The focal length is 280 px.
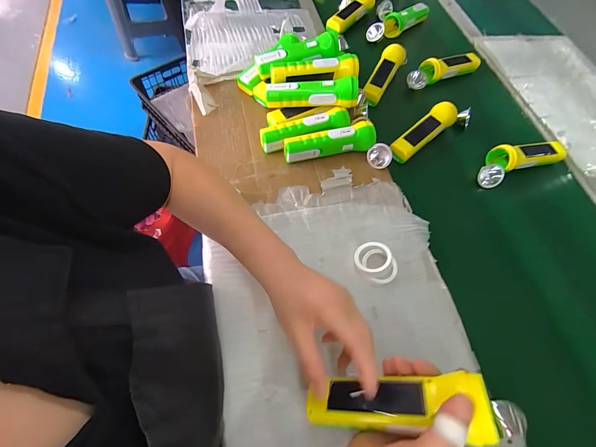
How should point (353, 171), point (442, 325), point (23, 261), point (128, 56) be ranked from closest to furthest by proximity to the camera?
point (23, 261) → point (442, 325) → point (353, 171) → point (128, 56)

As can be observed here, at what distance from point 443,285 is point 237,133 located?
1.388 feet

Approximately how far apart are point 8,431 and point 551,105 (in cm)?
85.7

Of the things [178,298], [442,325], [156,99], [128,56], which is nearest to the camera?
[178,298]

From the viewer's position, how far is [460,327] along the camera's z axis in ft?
1.265

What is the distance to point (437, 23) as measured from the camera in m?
0.660

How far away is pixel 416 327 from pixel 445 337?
38 millimetres

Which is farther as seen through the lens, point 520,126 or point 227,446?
point 520,126

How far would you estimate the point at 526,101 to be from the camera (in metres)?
0.573

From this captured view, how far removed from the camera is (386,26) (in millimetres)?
626

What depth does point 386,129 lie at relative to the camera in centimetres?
67.5

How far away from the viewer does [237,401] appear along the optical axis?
1.089 feet

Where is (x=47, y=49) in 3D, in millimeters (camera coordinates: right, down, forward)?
(-1138, -790, 1257)

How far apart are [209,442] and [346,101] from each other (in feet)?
1.578

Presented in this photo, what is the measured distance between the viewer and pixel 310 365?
25.7 centimetres

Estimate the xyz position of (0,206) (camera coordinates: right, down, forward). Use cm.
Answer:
(-16.6, -1.0, 15.4)

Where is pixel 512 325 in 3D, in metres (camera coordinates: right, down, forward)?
(0.395, 0.188, 0.509)

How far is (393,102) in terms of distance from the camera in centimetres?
64.2

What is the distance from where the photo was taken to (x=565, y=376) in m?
0.458

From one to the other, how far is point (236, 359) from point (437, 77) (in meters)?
0.628

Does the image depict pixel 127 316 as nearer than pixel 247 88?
Yes

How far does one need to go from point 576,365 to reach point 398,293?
1.123 feet

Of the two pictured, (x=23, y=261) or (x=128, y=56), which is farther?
(x=128, y=56)
